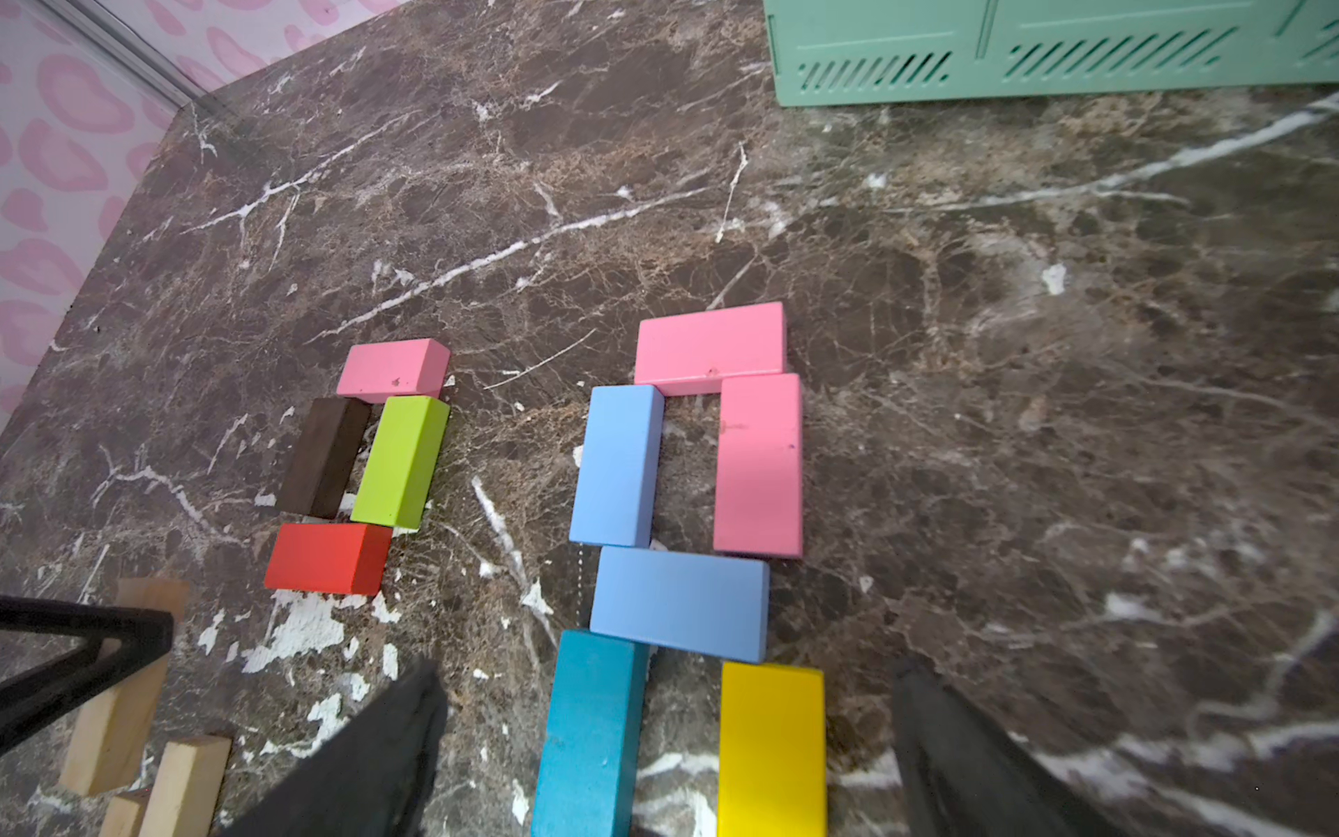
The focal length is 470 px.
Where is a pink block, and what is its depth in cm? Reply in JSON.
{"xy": [760, 478], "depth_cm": 16.4}
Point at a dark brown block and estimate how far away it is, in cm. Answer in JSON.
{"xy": [337, 416], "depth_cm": 25.4}
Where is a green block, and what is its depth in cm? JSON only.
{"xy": [392, 492], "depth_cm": 22.2}
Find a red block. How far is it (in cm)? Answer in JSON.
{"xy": [328, 556], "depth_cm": 22.3}
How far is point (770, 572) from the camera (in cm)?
16.6
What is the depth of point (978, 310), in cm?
17.0
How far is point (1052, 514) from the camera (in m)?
0.144
